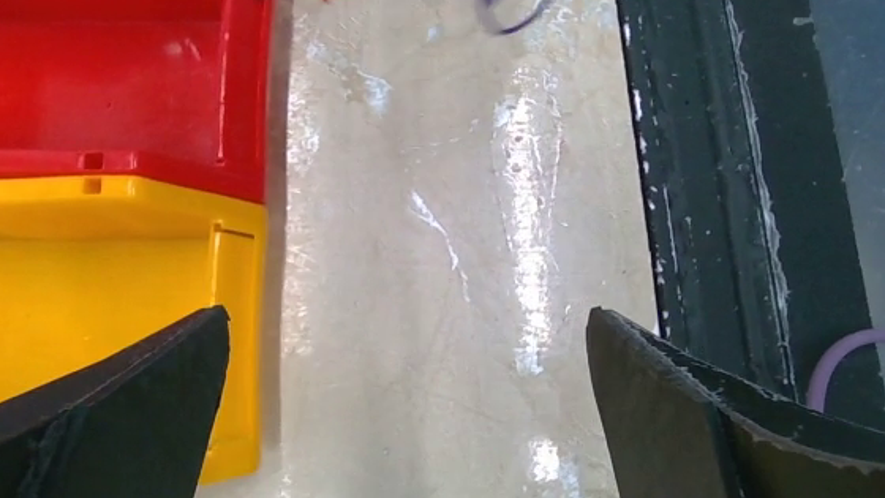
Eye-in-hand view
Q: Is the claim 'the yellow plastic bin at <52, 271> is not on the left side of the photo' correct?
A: No
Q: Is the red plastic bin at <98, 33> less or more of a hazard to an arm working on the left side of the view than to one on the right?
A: More
